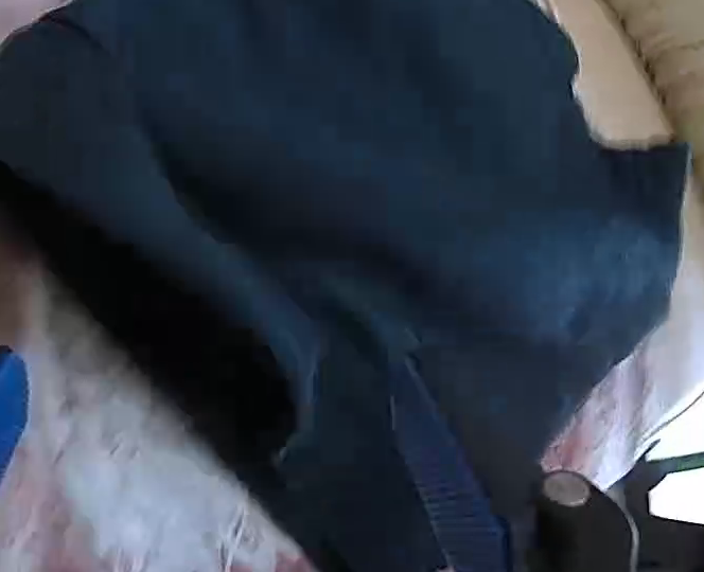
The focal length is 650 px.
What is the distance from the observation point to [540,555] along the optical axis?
0.077 m

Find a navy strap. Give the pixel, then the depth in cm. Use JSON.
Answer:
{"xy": [456, 506], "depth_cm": 9.2}

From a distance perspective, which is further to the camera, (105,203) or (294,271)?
(294,271)

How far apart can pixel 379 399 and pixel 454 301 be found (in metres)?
0.061

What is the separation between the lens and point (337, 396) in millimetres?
275

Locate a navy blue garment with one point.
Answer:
(308, 167)

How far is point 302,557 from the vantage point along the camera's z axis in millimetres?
266

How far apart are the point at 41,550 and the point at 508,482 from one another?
176 millimetres

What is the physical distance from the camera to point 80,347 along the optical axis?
8.83 inches

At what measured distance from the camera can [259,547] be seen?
253 millimetres

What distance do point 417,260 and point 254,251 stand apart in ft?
0.246

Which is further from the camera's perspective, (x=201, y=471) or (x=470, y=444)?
(x=201, y=471)

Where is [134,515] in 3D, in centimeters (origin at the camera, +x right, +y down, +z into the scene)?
(-7.6, 8.6, 22.2)

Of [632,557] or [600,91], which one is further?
[600,91]

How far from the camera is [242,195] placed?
0.259 m

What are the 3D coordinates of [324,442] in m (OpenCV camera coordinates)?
(-0.010, 0.066, 0.271)

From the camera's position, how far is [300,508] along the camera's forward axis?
267mm

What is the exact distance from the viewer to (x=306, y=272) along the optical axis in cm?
27.6

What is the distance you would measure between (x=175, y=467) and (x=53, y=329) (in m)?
0.070
